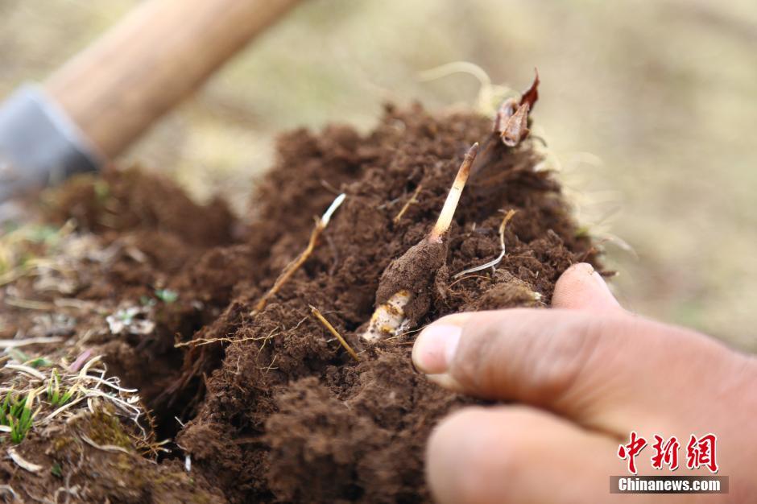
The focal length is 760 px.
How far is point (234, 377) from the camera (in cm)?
16.7
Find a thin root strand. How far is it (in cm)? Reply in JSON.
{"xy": [301, 256], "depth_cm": 19.5}
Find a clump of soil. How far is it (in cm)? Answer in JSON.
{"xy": [294, 358], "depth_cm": 17.0}
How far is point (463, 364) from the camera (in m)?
0.14
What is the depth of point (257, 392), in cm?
16.8
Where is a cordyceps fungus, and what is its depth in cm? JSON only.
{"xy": [415, 270], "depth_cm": 17.2}
